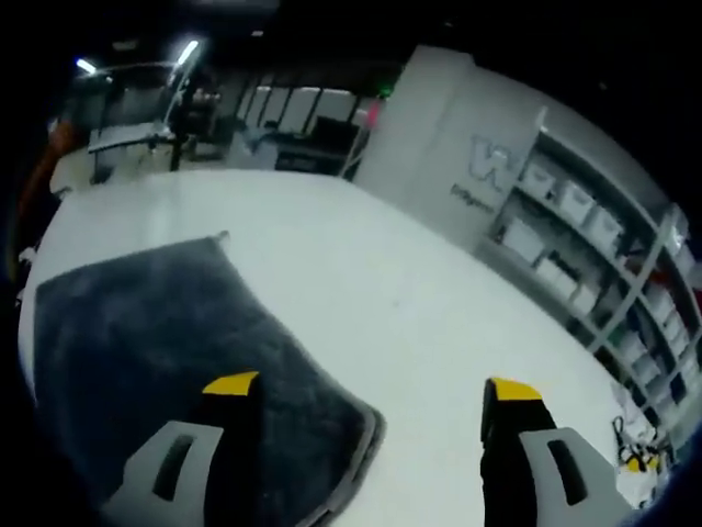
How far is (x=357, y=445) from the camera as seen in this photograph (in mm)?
161

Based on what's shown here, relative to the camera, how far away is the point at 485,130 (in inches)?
75.01

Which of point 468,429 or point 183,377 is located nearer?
point 183,377

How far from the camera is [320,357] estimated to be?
0.768ft

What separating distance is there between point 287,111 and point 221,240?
485.5cm

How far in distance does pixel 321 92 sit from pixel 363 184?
243.4cm

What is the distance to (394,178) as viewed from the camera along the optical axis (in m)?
2.507

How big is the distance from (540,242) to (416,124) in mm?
1788

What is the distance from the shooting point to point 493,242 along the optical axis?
1732 mm

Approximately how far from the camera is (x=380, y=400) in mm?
214

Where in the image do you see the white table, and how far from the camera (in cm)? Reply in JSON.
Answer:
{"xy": [439, 318], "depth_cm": 38.1}

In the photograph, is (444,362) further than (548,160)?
No

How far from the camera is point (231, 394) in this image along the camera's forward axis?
7.7cm

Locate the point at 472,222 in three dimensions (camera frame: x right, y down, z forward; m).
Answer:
(1.149, -0.547, 2.266)

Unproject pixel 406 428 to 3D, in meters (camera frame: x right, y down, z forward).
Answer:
(0.041, 0.156, 0.193)

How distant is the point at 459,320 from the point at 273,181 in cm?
66.1

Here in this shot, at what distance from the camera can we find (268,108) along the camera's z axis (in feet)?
12.575

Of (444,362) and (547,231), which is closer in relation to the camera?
(444,362)
